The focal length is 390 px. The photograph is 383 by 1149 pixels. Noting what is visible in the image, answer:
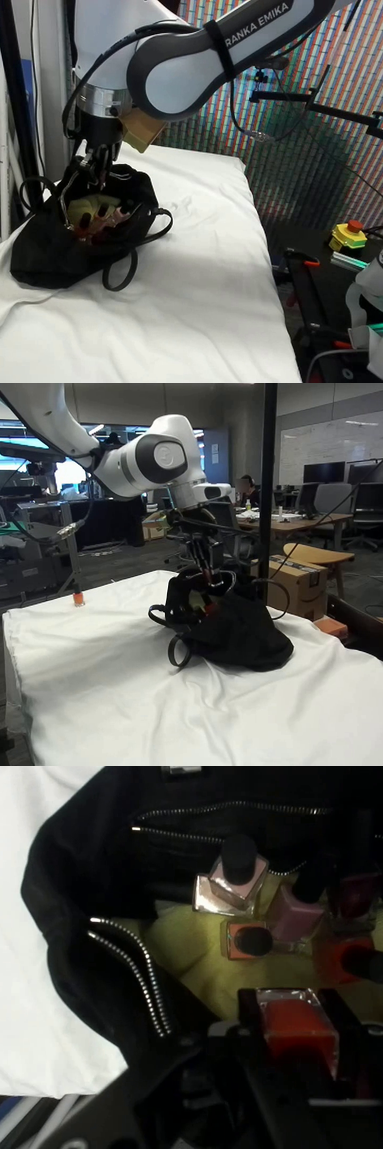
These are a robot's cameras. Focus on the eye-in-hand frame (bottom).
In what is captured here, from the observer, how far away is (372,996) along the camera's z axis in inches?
9.90

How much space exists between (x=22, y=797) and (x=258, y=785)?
192 mm

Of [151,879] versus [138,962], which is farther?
[151,879]

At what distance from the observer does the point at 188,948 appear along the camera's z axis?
29.1 cm

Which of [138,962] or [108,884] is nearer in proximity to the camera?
[138,962]

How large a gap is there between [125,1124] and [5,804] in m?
0.30

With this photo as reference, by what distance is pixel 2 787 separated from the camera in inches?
12.06

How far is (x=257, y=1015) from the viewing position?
14.2 centimetres

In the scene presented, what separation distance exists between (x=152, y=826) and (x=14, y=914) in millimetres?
191

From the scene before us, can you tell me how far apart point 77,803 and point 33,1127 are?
3.383ft

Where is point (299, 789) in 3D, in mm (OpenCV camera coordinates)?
(59, -91, 208)

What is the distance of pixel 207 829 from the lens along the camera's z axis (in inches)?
9.13

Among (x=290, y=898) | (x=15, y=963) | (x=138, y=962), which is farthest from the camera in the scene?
(x=15, y=963)

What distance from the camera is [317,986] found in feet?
0.88

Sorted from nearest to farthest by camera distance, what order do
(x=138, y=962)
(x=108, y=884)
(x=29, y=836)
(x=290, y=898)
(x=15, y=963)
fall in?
(x=138, y=962) → (x=108, y=884) → (x=290, y=898) → (x=29, y=836) → (x=15, y=963)

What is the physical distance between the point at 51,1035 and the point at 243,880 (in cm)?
30.0

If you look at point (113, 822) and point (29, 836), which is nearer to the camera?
point (113, 822)

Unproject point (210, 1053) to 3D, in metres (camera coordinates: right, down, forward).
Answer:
(0.006, 0.030, 0.122)

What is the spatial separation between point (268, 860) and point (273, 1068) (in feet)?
0.56

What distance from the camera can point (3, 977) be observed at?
0.40 meters

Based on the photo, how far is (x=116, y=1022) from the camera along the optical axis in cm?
17.7

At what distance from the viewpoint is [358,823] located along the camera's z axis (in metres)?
0.21

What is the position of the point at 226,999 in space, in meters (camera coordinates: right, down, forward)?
(0.026, 0.030, 0.282)
